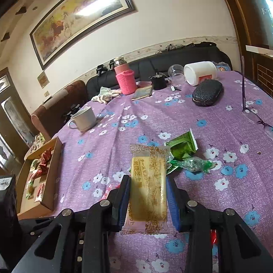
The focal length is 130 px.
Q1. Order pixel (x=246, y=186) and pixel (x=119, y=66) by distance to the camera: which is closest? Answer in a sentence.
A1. Pixel (x=246, y=186) is nearer.

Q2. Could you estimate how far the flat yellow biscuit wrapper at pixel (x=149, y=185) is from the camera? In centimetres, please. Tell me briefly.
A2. 11.1 cm.

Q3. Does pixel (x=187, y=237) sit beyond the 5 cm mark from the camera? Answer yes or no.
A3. Yes

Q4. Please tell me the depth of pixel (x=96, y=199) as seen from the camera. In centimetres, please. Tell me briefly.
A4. About 19.7 cm from the camera.

